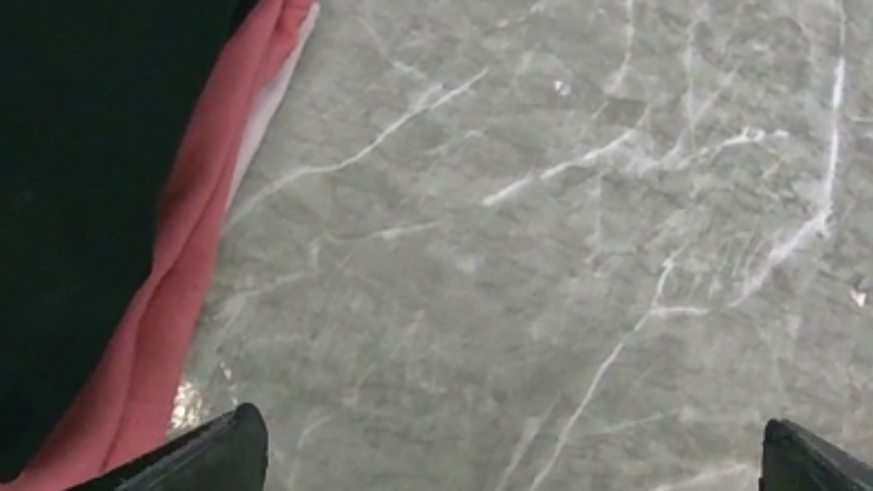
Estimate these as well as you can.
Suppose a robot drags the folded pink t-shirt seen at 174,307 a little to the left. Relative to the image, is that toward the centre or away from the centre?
Away from the centre.
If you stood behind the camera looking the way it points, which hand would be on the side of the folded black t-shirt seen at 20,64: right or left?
Left.
